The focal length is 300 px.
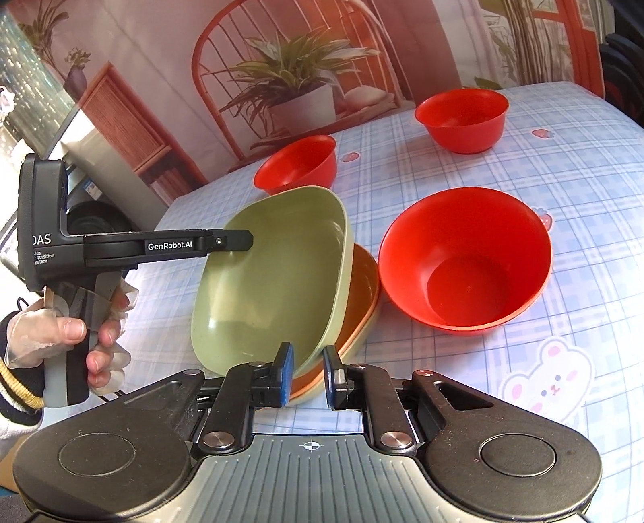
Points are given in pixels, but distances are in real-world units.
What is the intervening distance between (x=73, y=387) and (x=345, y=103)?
0.633 m

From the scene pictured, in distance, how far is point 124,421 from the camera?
5.6 cm

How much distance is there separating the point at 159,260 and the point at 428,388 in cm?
17.1

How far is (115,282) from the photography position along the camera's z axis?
0.651 ft

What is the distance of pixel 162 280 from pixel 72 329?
30.6 centimetres

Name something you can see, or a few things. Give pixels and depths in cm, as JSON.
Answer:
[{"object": "orange plate", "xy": [362, 290], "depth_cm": 21.7}, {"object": "green square plate", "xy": [274, 274], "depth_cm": 22.1}, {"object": "large red bowl", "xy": [463, 258], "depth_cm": 21.7}]

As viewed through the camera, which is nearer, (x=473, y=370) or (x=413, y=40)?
(x=473, y=370)

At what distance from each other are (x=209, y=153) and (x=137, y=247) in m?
0.603

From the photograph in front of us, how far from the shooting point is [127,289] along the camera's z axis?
21.2 centimetres

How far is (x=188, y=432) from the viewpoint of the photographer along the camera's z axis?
64mm

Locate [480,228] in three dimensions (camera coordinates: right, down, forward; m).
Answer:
(0.131, -0.040, 0.202)

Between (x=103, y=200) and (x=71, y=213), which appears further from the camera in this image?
(x=103, y=200)

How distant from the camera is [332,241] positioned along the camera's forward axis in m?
0.208

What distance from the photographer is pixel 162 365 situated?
0.324 m

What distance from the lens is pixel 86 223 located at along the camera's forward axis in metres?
1.119

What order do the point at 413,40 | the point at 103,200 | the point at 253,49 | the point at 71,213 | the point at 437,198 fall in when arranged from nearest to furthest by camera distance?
the point at 437,198 < the point at 413,40 < the point at 253,49 < the point at 71,213 < the point at 103,200

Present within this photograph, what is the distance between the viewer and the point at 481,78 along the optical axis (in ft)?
1.413

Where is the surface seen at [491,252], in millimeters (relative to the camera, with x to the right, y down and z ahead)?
(140, -22, 202)
